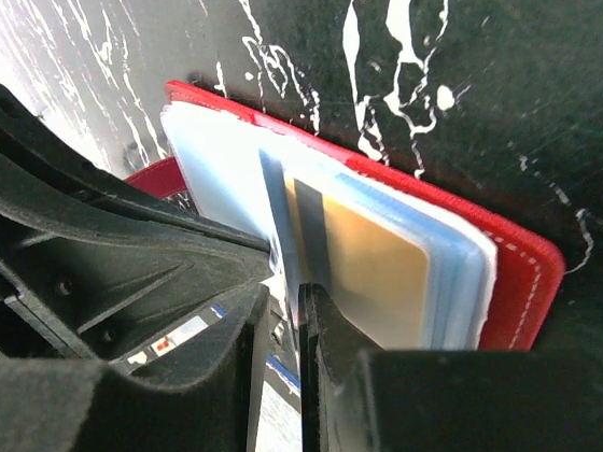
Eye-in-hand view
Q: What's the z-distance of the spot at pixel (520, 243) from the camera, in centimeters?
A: Looks like 8.4 cm.
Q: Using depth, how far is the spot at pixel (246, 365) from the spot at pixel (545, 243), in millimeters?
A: They're about 64 mm apart.
